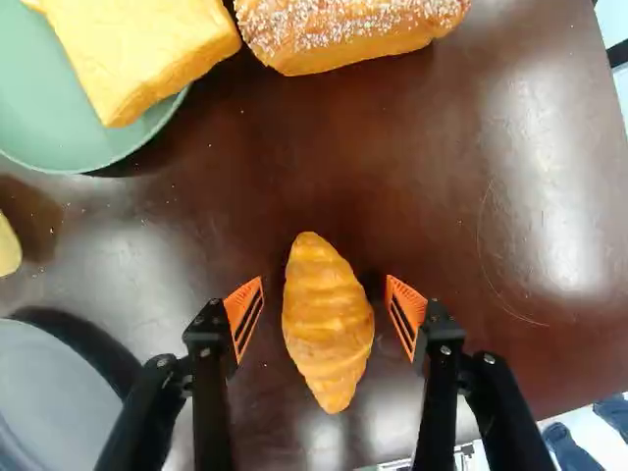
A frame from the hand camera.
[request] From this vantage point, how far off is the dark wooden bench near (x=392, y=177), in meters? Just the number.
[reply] 0.176
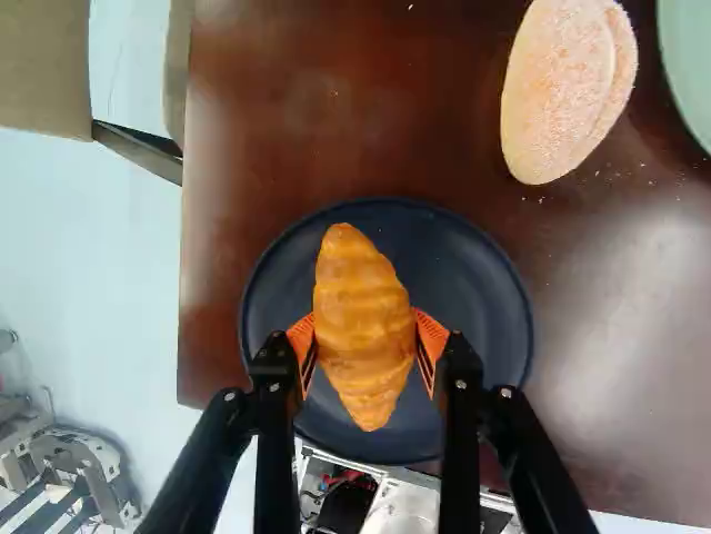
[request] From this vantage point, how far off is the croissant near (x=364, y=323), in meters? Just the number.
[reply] 0.154
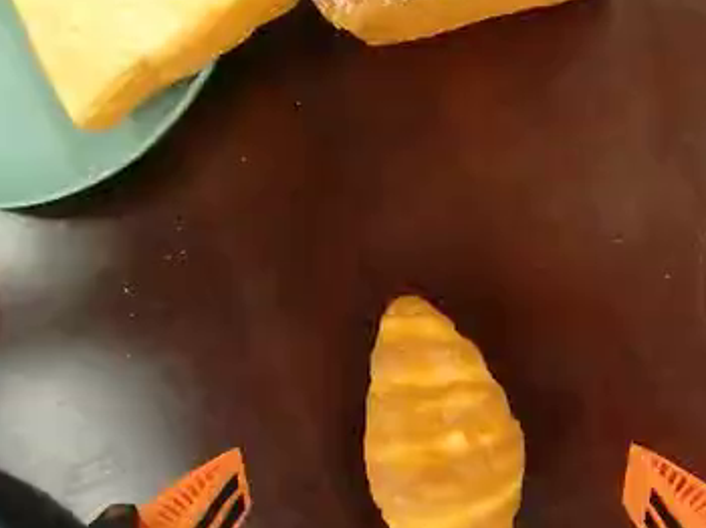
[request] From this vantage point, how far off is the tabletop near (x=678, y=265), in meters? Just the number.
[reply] 0.195
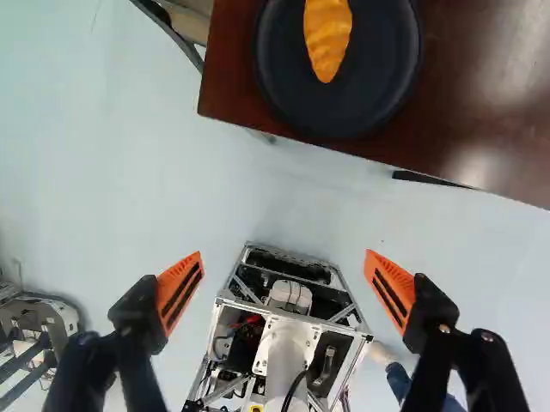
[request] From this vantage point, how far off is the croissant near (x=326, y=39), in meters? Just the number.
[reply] 0.276
